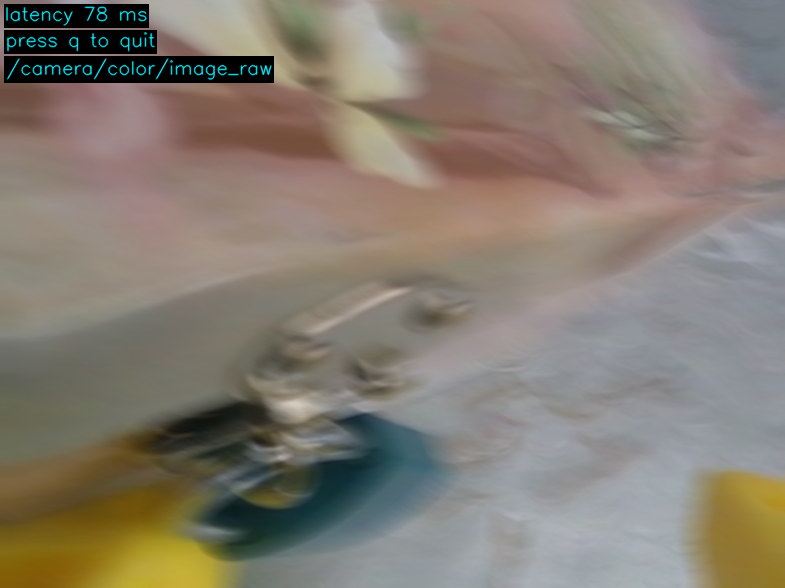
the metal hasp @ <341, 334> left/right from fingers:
left 11 mm
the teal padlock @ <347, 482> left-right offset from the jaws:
left 14 mm
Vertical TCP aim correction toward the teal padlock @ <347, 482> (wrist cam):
up
